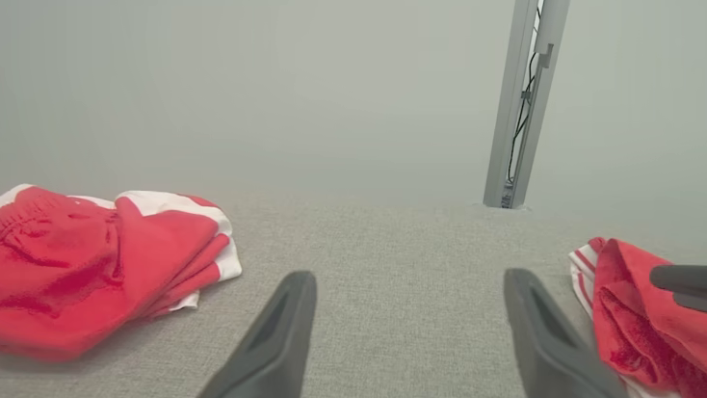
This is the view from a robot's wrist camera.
The point at (153, 346) closer than 400 millimeters to the lens?
[A] No
[B] Yes

B

How far into the scene is the point at (677, 111), counting from the camera?
[A] 1540 millimeters
[B] 448 millimeters
[C] 676 millimeters
[D] 1021 millimeters

C

Depth reading at the point at (267, 39)?
[A] 759 millimeters
[B] 1539 millimeters
[C] 3118 millimeters

A

I'm wondering how far the point at (589, 6) is from the point at (129, 0).
[A] 1135 millimeters
[B] 402 millimeters
[C] 675 millimeters
[D] 239 millimeters

C

Does the point at (297, 56) or the point at (589, 6) sit farther from the camera?
[A] the point at (297, 56)
[B] the point at (589, 6)

A

